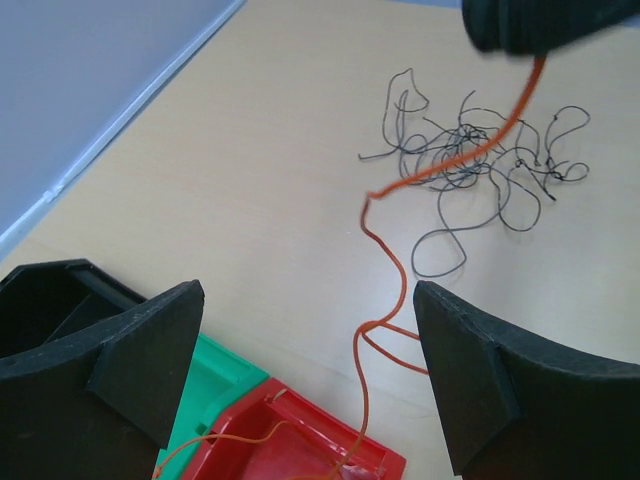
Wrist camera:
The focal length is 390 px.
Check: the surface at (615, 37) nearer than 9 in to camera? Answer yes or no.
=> no
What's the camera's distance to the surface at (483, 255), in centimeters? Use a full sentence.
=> From where the picture was taken, the surface at (483, 255) is about 38.4 cm away.
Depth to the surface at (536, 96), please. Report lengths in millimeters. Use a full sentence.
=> The surface at (536, 96) sits 492 mm from the camera.
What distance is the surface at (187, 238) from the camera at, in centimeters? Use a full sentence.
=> The surface at (187, 238) appears at a camera distance of 43.6 cm.
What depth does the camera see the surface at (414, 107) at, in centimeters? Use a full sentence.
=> Looking through the camera, the surface at (414, 107) is about 50.5 cm away.
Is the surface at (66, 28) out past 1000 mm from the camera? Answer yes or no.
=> no
